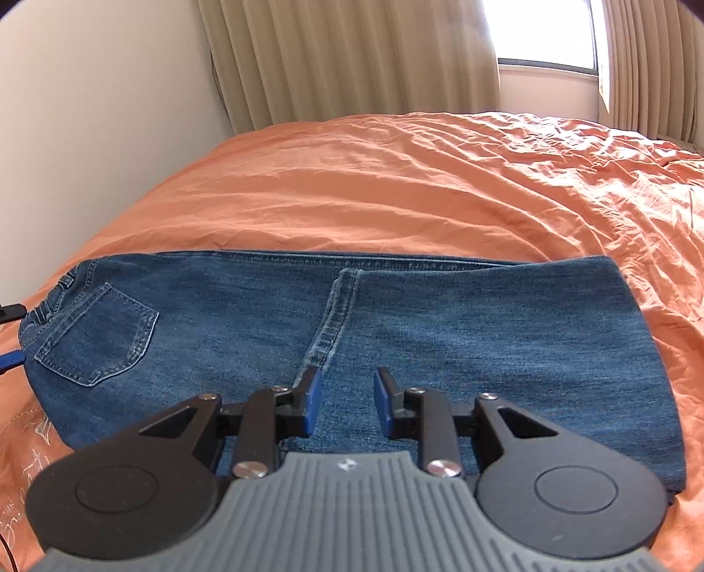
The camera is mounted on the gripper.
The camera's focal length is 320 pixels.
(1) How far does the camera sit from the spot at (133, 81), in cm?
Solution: Looks like 99.0 cm.
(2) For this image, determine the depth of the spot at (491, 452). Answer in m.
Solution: I'd estimate 0.066 m.
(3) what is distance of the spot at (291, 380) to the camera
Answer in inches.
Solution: That's 8.6 in.
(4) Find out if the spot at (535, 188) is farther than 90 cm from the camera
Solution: No
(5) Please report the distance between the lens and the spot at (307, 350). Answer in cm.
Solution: 24.5 cm from the camera.
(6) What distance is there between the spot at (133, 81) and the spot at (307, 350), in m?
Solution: It's about 1.531 m.
